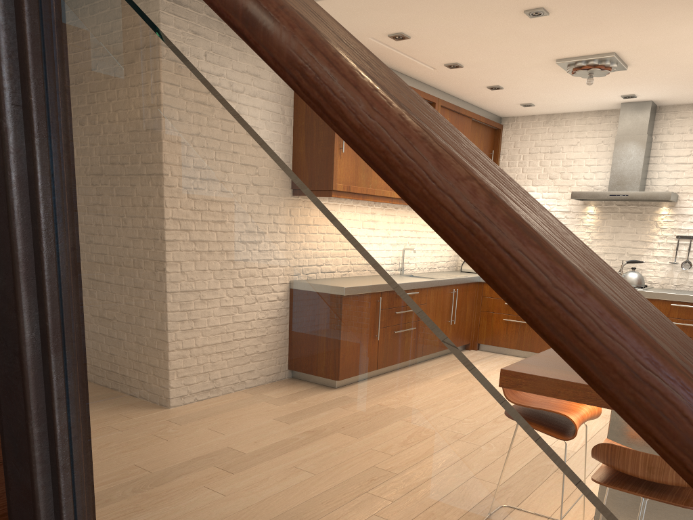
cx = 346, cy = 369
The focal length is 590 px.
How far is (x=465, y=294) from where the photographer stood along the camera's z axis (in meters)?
6.91

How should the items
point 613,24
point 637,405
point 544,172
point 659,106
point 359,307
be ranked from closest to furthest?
point 637,405 → point 359,307 → point 613,24 → point 659,106 → point 544,172

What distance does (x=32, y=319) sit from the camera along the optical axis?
717 millimetres

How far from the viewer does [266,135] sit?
4.80m

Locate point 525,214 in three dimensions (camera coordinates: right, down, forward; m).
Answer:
(0.11, -0.09, 0.35)

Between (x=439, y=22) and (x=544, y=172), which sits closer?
(x=439, y=22)

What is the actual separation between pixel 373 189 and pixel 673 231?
3.45m

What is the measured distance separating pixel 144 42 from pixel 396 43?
4.63m

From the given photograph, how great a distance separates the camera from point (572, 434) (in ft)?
8.39

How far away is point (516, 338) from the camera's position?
6988 millimetres

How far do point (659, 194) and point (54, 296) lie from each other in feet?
21.5

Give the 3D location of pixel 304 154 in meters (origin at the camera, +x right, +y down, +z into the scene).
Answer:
(-0.35, -1.82, 4.99)

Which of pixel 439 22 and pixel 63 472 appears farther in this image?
pixel 439 22

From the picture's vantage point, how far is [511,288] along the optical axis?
33 centimetres

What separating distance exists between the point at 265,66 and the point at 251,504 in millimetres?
4847

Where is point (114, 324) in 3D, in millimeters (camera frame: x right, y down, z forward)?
(-259, -50, 656)

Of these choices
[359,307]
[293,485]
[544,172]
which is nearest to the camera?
[359,307]

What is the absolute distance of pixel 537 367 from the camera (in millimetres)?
2301

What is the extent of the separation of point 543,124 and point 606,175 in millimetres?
977

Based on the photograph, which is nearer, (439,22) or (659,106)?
(439,22)

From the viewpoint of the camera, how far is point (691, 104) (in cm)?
609

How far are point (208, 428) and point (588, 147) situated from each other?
7.28 metres

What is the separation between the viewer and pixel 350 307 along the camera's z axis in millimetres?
456
